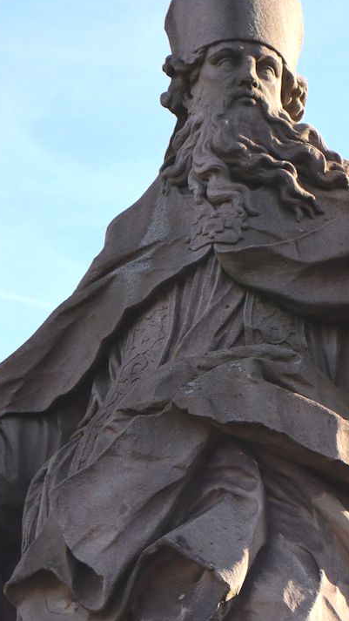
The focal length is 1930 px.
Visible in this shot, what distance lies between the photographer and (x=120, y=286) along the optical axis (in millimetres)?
7305

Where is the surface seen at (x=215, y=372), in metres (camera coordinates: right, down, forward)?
(0.14, 0.21, 6.57)

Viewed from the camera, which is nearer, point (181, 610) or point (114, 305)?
point (181, 610)

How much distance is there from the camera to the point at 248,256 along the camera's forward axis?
6939 millimetres

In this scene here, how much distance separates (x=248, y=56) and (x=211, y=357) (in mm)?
1323

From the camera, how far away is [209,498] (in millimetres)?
6482

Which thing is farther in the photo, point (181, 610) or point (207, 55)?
point (207, 55)

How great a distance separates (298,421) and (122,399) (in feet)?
2.43

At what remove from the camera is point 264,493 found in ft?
21.2

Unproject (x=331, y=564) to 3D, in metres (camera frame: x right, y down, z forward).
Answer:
(0.52, 0.84, 6.33)

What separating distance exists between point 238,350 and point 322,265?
0.46 metres

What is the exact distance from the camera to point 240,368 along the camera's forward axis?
21.5 ft

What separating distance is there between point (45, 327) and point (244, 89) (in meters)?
1.18

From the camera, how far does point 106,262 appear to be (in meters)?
7.49

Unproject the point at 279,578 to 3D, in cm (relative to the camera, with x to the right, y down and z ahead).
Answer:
(34, 86, 619)

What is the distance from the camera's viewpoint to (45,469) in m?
7.10

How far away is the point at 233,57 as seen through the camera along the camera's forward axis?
7.41m

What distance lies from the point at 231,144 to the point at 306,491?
1444mm

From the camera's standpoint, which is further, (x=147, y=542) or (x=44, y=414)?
(x=44, y=414)

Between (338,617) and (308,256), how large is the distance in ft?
4.50

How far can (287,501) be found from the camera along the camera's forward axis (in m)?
6.48
